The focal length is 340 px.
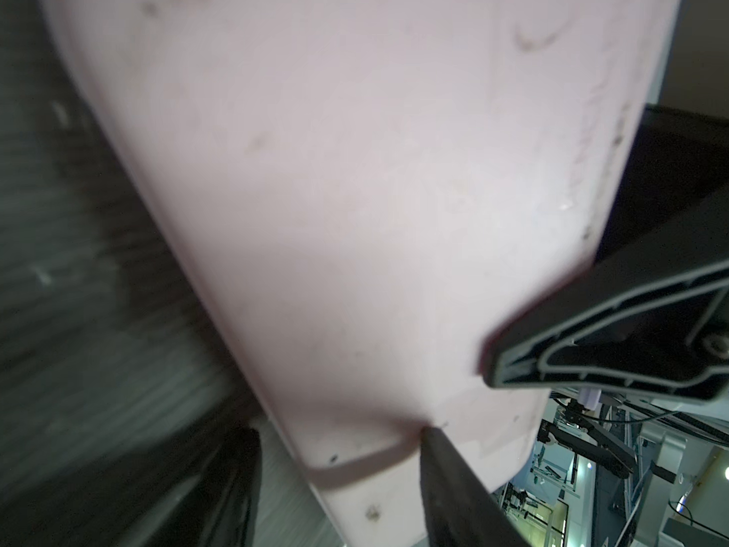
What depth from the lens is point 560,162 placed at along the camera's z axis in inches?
2.55

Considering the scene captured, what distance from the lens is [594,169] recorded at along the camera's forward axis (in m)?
0.070

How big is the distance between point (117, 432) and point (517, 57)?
89 mm

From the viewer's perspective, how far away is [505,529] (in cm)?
7.1

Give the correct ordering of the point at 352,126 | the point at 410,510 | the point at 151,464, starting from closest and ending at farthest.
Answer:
the point at 352,126, the point at 151,464, the point at 410,510

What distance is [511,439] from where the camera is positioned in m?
0.128

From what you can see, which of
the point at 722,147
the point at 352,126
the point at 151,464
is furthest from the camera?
the point at 722,147

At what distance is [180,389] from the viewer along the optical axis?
69 millimetres

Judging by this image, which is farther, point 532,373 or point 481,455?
point 481,455

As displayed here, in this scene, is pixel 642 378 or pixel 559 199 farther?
pixel 642 378

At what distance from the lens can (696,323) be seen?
0.307ft

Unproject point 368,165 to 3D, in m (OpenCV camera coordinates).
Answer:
(0.000, -0.015, 0.049)

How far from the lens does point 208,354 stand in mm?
73

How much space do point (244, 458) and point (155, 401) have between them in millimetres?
24

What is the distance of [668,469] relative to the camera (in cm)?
67.7

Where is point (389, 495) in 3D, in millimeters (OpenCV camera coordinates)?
(7, 62, 105)

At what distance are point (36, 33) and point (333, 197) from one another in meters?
0.043

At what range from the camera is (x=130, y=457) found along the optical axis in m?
0.063

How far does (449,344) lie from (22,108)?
0.083m

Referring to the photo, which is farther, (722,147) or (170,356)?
(722,147)

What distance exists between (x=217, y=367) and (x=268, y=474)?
4.8 cm

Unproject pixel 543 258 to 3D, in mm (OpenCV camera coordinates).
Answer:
(39, -3, 79)

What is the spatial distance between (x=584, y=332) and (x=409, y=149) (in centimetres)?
6.4
